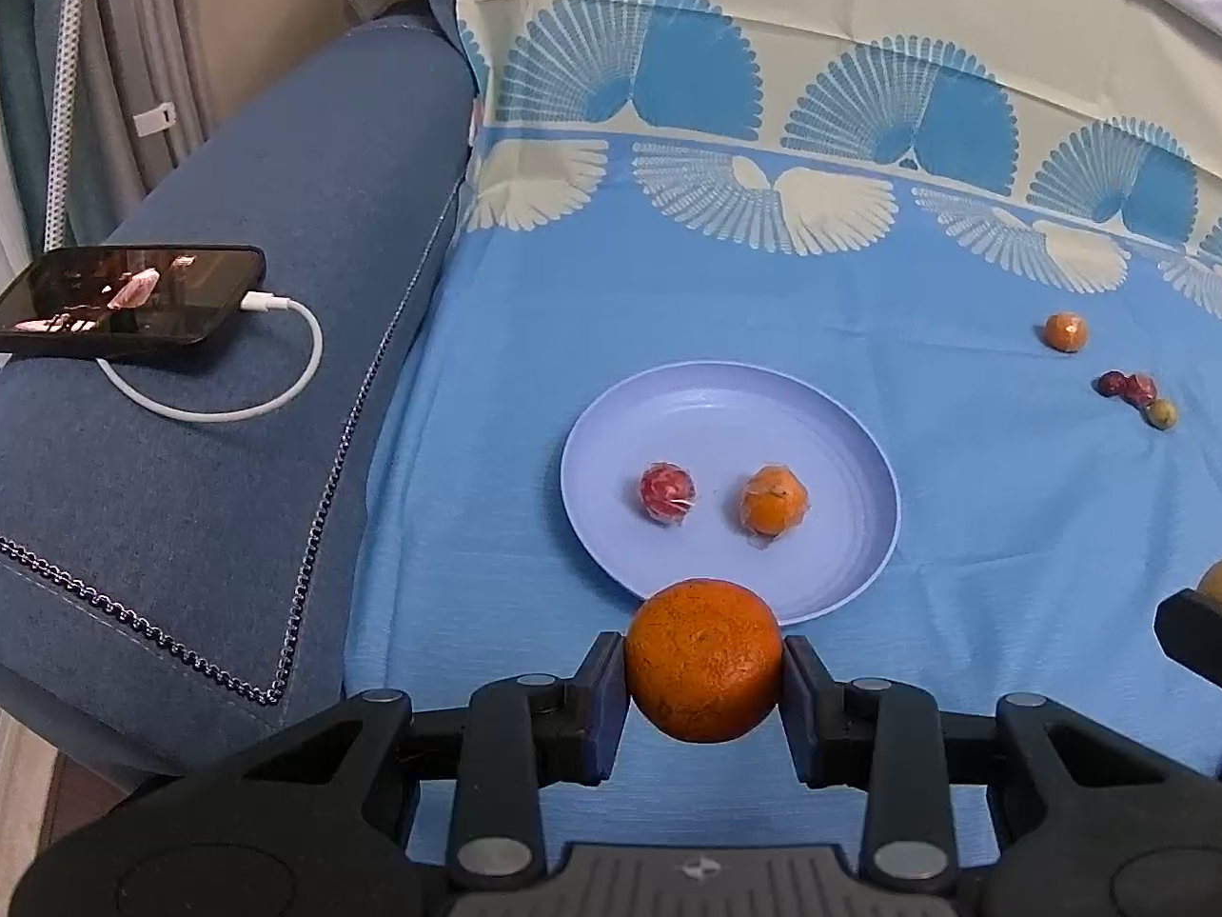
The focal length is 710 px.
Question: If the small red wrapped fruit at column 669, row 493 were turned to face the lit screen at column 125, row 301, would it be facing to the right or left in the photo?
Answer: Left

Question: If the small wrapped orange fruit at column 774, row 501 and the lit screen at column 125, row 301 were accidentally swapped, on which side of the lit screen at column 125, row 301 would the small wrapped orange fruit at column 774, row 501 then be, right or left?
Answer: Left

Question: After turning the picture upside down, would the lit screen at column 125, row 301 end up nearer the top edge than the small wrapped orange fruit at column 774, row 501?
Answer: No

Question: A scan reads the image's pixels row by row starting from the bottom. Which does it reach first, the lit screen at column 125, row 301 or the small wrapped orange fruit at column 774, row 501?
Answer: The small wrapped orange fruit

